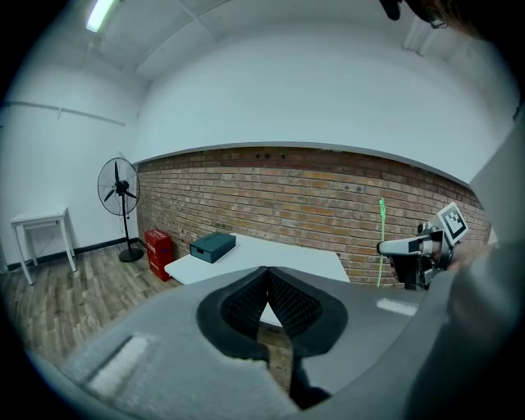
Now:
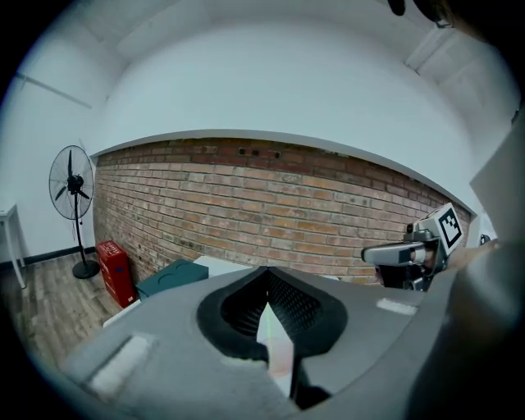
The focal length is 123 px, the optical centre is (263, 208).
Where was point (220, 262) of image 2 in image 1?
[244, 237]
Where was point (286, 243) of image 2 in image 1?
[292, 222]
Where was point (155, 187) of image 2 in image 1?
[195, 185]
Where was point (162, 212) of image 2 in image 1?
[202, 203]
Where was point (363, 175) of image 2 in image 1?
[357, 166]
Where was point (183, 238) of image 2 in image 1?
[218, 221]
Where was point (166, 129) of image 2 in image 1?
[201, 143]
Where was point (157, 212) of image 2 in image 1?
[197, 203]
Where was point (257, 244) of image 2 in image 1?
[271, 223]
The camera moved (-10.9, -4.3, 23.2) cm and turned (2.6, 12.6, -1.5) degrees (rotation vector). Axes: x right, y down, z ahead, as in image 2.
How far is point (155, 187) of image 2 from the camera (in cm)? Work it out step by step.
Same point in image 1: (195, 185)
Lens distortion: too large to triangulate
Depth ≈ 71.0 cm
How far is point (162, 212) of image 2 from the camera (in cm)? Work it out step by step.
Same point in image 1: (202, 203)
Lens distortion: too large to triangulate
Depth ≈ 70.7 cm
